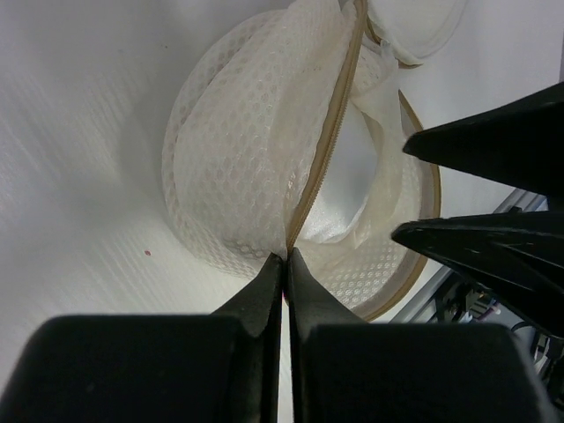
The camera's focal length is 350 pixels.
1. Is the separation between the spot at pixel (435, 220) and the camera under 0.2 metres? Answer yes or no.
yes
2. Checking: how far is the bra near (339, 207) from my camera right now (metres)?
Estimated at 0.241 metres.
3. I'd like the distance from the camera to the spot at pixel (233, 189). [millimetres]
Roughly 128 millimetres from the viewpoint.
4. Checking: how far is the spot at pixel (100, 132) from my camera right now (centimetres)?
Somewhere near 15.2 centimetres.
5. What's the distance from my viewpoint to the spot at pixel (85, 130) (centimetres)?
14.8 centimetres from the camera.
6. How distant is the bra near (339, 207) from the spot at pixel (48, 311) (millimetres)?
It comes to 176 millimetres.
